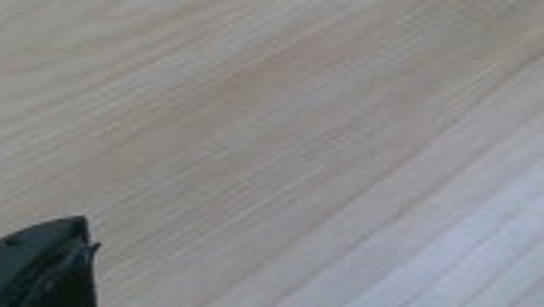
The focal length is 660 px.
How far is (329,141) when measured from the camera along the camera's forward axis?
183 mm

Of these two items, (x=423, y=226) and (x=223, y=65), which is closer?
(x=423, y=226)

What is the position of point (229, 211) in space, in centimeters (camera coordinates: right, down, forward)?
(-1.1, 1.6, 17.8)

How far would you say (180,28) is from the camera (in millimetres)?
212

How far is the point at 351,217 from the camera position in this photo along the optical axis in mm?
171

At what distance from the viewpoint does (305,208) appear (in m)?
0.17

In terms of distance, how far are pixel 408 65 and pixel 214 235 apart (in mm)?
75

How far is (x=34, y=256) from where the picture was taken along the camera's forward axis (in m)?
0.08

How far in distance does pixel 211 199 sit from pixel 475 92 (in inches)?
3.13

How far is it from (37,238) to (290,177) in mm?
100

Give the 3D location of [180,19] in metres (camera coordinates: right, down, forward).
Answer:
(-0.028, -0.042, 0.214)

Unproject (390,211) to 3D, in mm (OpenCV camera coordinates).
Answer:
(31, 15, 170)

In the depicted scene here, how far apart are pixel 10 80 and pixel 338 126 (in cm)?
10.5

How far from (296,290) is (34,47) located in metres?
0.12

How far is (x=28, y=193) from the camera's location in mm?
190

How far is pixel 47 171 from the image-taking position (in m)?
0.19

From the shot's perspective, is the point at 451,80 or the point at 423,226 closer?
the point at 423,226

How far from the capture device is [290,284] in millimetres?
165

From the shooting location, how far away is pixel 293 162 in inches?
7.16

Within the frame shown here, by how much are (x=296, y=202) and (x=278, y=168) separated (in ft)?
0.04
